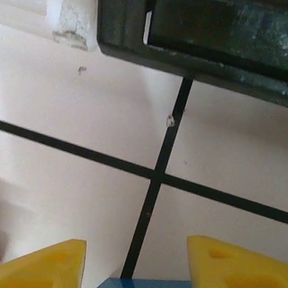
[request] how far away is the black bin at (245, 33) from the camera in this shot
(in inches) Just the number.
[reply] 3.7
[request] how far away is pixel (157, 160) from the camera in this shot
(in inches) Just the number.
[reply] 5.1
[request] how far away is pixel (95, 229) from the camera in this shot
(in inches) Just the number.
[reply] 5.1
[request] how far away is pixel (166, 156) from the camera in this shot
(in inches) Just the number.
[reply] 5.1
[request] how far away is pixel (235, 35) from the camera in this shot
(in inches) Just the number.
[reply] 3.7
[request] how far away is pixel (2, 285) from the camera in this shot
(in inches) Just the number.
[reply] 2.7
